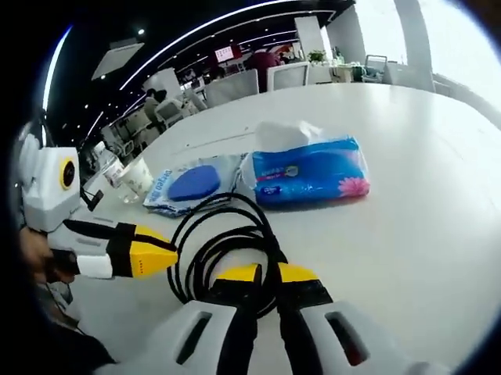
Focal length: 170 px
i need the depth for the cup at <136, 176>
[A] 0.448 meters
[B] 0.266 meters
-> B
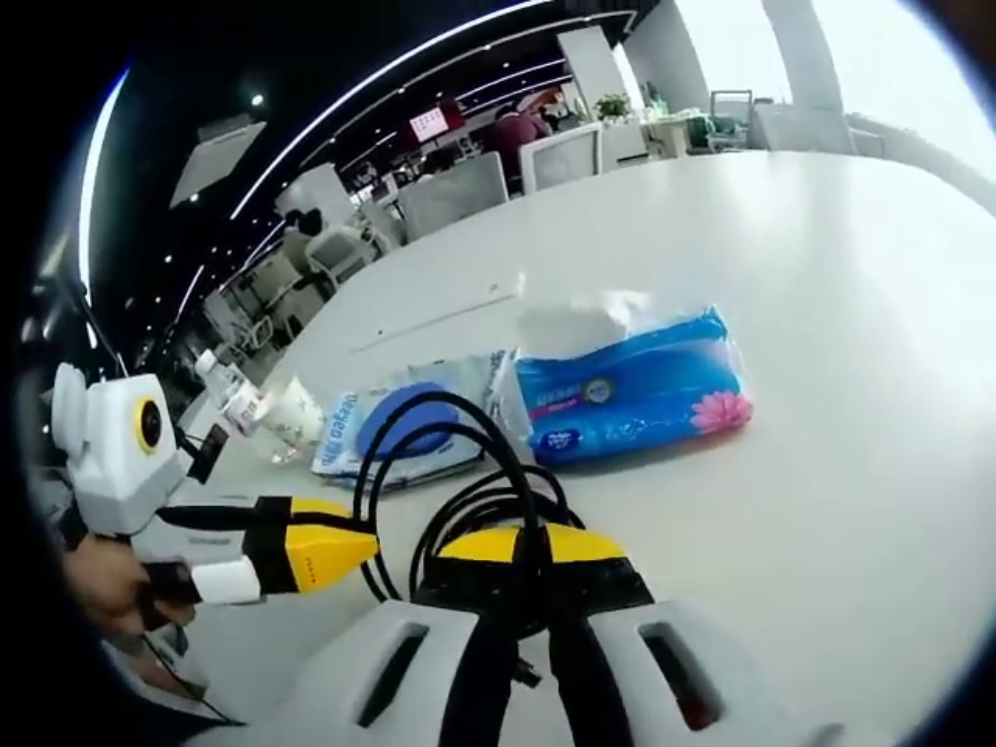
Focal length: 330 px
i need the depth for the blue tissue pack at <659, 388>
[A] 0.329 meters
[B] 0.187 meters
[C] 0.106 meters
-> B
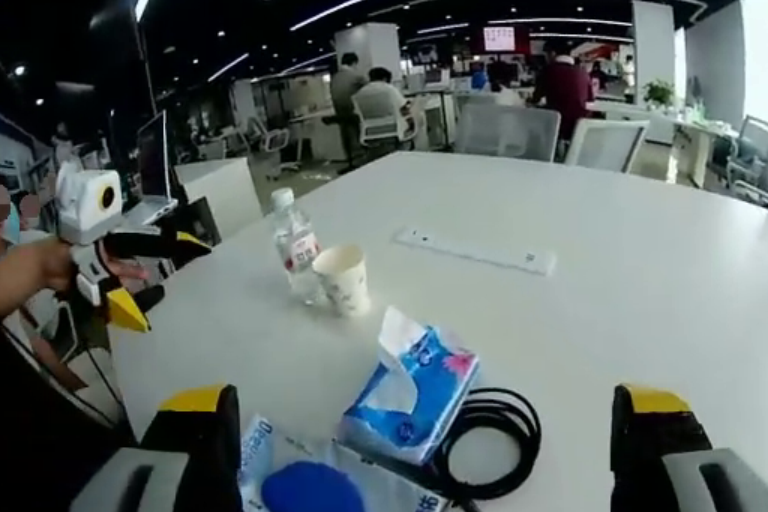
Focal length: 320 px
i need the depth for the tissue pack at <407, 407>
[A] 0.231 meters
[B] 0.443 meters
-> A
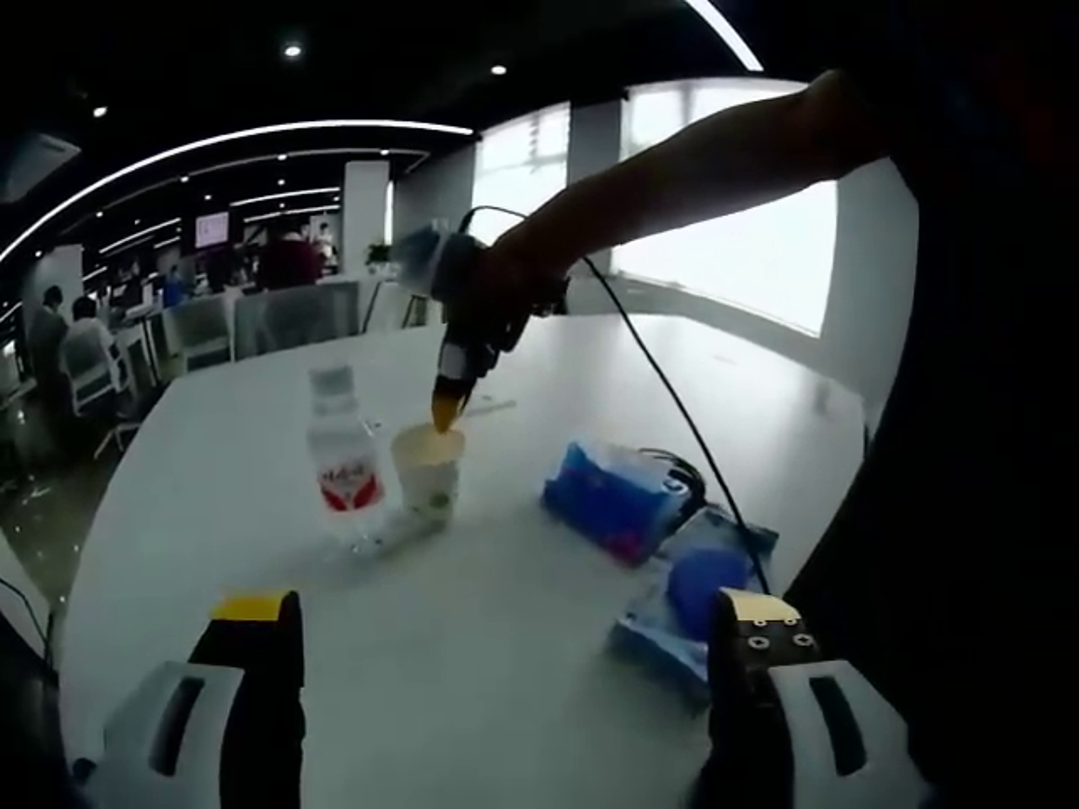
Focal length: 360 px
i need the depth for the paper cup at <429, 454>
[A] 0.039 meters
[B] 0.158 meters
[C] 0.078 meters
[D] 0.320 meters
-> D
